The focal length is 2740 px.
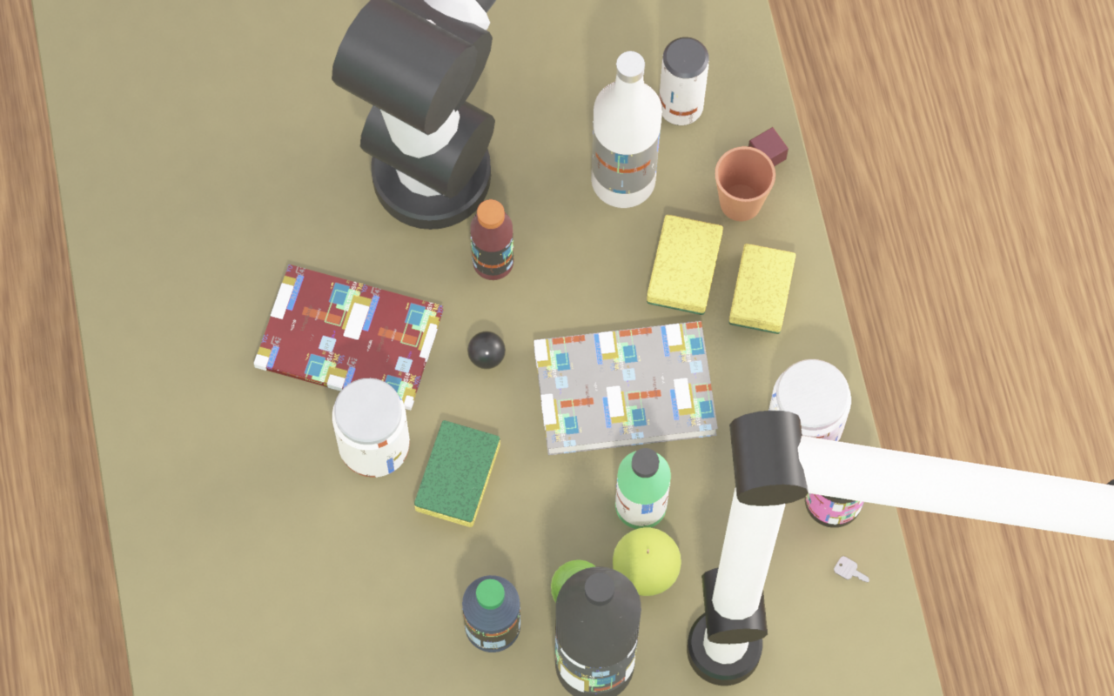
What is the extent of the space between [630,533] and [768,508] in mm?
580

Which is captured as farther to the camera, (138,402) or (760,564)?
(138,402)

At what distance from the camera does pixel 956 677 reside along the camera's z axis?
153.28 inches

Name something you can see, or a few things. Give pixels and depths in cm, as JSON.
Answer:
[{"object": "cup", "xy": [743, 182], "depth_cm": 322.6}, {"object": "book", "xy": [347, 333], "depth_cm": 315.4}]

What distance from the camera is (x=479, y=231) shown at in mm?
3086

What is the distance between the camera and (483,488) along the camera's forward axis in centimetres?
308.0

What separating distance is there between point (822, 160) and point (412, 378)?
48.36 inches

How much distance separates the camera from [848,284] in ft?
13.467

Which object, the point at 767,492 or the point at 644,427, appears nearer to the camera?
the point at 767,492

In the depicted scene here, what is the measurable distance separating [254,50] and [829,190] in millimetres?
1167

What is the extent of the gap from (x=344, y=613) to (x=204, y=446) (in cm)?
25.5

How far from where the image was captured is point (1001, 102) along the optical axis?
4.211 m

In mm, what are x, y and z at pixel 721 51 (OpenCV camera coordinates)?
(197, -356, 3297)

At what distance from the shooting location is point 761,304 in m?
3.150

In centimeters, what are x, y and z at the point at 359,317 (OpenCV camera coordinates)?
(-22.8, -3.5, 316.1)

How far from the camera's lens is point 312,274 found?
3180mm

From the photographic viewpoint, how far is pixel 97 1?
3.318 m

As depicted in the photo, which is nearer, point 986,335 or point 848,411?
point 848,411
